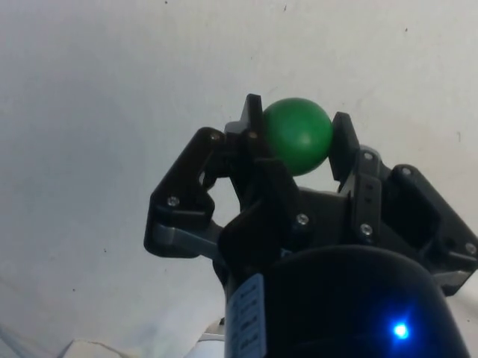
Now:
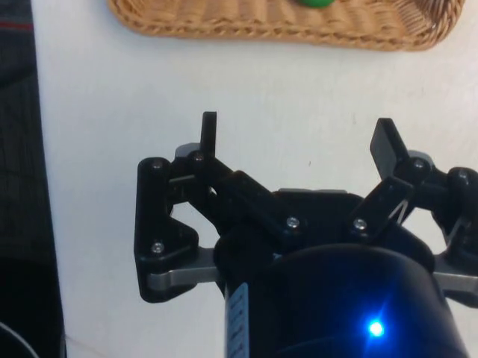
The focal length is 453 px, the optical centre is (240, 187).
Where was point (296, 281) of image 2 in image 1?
on the gripper
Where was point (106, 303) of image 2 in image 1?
[28, 167]
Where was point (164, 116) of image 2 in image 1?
out of view
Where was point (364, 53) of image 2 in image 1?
out of view
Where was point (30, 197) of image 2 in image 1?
out of view
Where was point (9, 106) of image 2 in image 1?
out of view
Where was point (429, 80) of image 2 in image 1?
out of view
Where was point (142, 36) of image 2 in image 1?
out of view
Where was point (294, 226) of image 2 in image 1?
moved
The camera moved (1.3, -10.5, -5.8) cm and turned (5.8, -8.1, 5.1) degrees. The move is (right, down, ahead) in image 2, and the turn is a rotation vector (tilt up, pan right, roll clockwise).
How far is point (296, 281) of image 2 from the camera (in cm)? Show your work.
In image 1: it moves with the camera, so can't triangulate
Estimated depth ≈ 11.6 cm
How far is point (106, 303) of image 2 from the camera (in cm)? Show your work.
In image 1: (28, 167)
Lens distortion: small
With the camera's turn undone = (28, 167) rotated by (-5.8, 8.1, -5.1) degrees = (102, 228)
Shift in y = 228 − 303 = -75 px
Pixels from centre = 228 − 187 = 41 px
Depth = (focal length × move down − pixels from centre × move ahead) ÷ shift = (453 × (-10.5) − 41 × (-5.8)) ÷ (-75) = (-4756.5 − (-237.8)) ÷ (-75) = -4518.7 ÷ (-75) = 60.2 cm
